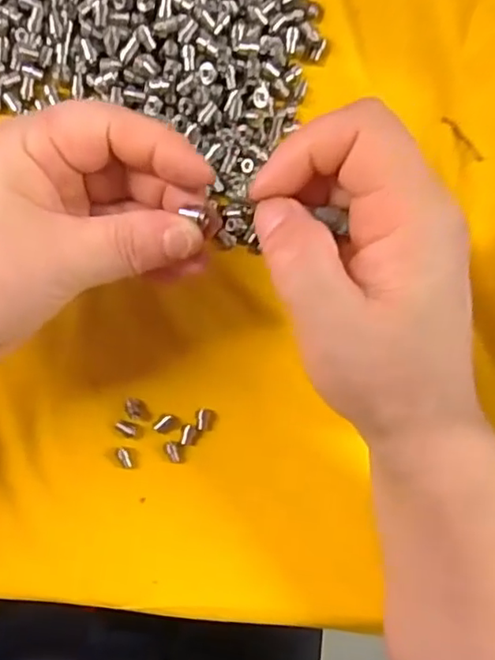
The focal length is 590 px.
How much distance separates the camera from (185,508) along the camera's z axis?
277 millimetres

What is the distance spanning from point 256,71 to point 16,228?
15.3 centimetres

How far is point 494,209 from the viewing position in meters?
0.32

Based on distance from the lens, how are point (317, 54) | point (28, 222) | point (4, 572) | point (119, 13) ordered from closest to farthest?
point (28, 222)
point (4, 572)
point (119, 13)
point (317, 54)

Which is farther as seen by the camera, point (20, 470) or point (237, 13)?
point (237, 13)

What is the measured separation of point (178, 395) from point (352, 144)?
14.2 centimetres

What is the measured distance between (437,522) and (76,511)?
160 mm

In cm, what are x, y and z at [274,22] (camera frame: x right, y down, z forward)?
(0.9, -13.8, 30.2)

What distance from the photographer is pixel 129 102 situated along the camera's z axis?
280 millimetres

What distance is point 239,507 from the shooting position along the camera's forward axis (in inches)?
11.11

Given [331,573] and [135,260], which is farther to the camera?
[331,573]

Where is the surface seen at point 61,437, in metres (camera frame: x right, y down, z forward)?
(-0.089, 0.052, 0.268)

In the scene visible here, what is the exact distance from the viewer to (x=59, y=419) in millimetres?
268

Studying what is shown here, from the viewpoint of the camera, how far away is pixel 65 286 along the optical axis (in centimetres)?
19.6

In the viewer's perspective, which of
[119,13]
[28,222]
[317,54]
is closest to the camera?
[28,222]

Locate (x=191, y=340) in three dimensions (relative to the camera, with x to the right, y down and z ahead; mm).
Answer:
(-28, 7, 284)

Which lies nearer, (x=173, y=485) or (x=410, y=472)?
(x=410, y=472)

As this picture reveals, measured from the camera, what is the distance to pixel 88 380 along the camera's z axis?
0.898 feet

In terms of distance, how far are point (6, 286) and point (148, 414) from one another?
11.2 centimetres

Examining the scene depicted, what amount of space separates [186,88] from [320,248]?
13.5 centimetres

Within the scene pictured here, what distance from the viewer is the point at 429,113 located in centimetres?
32.6

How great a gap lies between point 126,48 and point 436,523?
24.0 centimetres

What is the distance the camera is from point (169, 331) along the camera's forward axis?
282 mm
